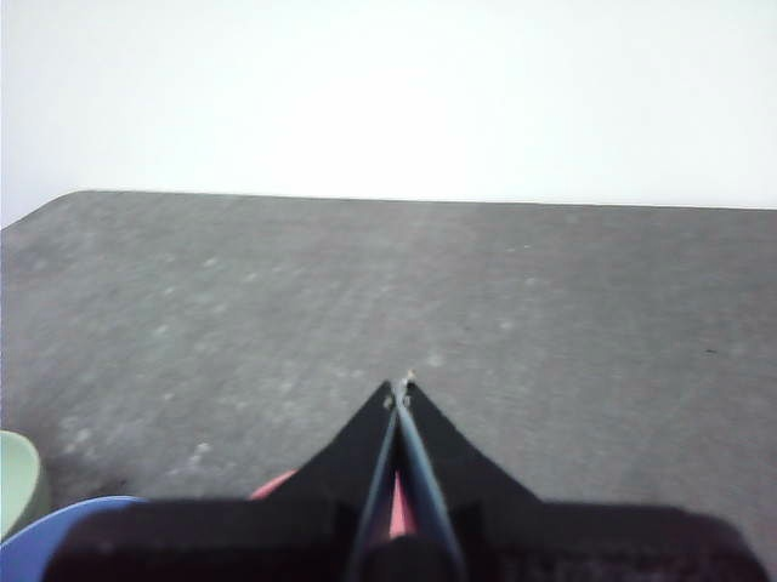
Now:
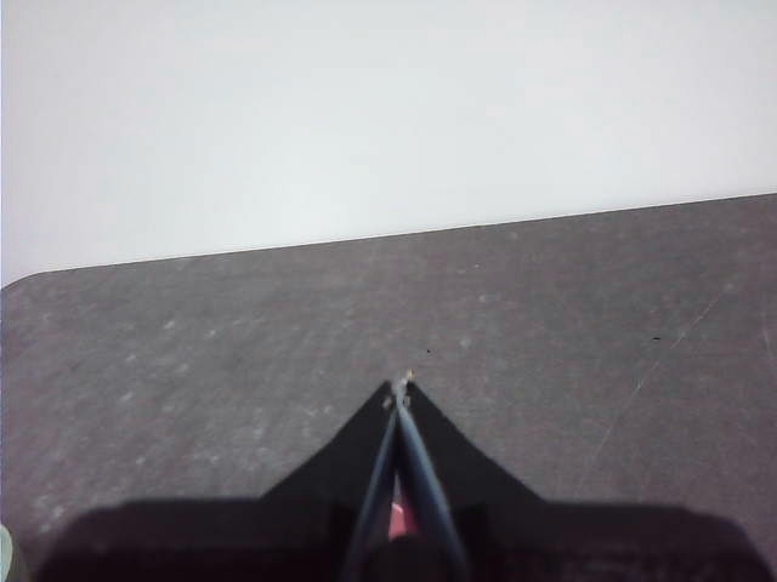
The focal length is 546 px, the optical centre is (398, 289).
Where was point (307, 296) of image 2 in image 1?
[349, 253]
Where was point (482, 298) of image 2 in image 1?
[530, 281]
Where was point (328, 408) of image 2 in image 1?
[358, 372]
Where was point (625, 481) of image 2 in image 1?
[660, 499]
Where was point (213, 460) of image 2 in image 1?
[239, 406]
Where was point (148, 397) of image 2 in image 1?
[182, 333]
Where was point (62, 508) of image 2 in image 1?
[88, 432]
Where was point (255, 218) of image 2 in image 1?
[305, 165]
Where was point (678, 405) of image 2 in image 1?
[726, 426]
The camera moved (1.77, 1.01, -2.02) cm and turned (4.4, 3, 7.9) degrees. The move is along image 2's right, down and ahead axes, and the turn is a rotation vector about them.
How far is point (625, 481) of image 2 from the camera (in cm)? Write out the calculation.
In image 1: (660, 499)
Lens distortion: small
Corrected for the turn = (660, 499) rotated by (-4.4, -3, -7.9) degrees = (662, 506)
Parallax in x = 662 - 625 = 37 px
Pixels from centre = 662 - 398 = 264 px
Depth = (focal length * move right - pixels from centre * move ahead) / parallax = (546 * 1.77 - 264 * (-2.02)) / 37 = (966.42 - (-533.28)) / 37 = 1499.7 / 37 = 40.5 cm
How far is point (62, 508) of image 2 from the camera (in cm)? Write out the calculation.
In image 1: (88, 432)
Lens distortion: small
Corrected for the turn = (88, 432) rotated by (-4.4, -3, -7.9) degrees = (67, 529)
Parallax in y = 529 - 508 = 21 px
Pixels from centre = 529 - 289 = 240 px
Depth = (focal length * move down - pixels from centre * move ahead) / parallax = (546 * 1.01 - 240 * (-2.02)) / 21 = (551.46 - (-484.8)) / 21 = 1036.26 / 21 = 49.3 cm
